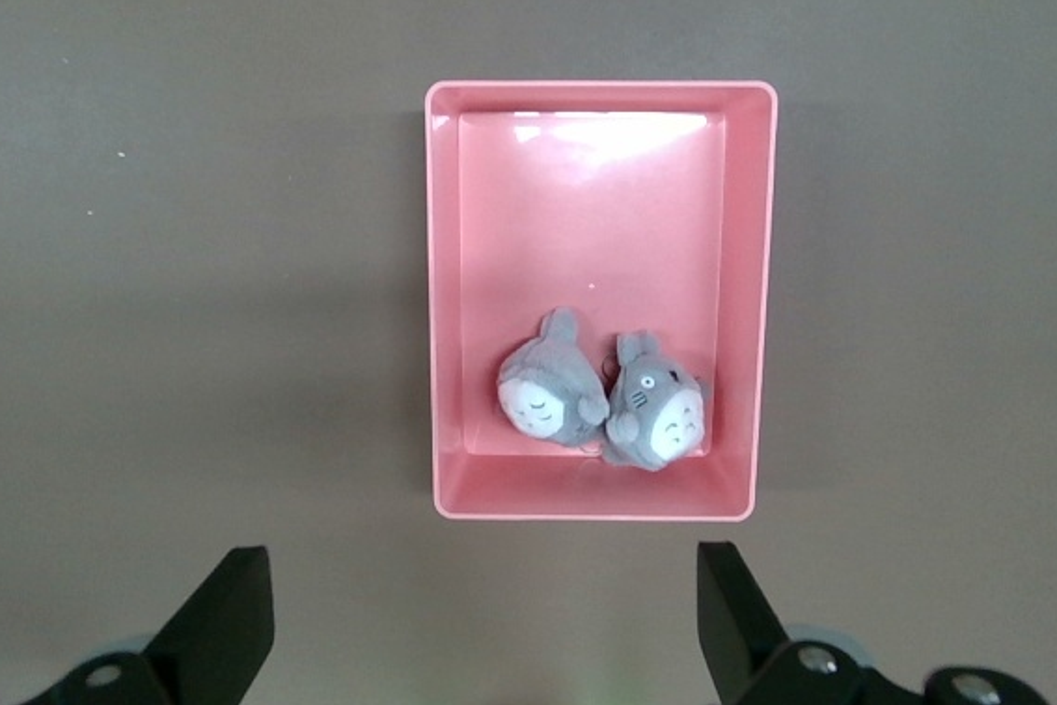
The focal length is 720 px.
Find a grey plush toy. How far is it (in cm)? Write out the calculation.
Position in the image: (550, 388)
Edge pixels: (530, 341), (571, 445)
Size in pixels = √((571 − 530)² + (445 − 341)²) = 112 px
True size ≈ 8.8 cm
Distance = focal length × true size ÷ size in pixels = 720 × 8.8 ÷ 112 = 56.6 cm
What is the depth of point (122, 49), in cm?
58.9
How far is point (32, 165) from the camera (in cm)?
60.7
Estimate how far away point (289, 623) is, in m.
0.675
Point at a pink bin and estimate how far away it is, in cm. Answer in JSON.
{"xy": [612, 202], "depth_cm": 60.0}
